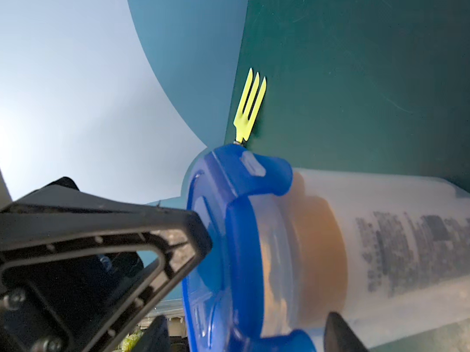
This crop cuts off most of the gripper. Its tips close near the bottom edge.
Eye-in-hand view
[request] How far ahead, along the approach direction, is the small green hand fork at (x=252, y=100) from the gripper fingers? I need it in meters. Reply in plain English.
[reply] The approach-axis offset between the TCP and the small green hand fork at (x=252, y=100) is 0.381 meters.
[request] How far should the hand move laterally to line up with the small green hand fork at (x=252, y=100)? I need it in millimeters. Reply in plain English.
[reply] The side offset from the fingertips to the small green hand fork at (x=252, y=100) works out to 15 millimeters to the right.
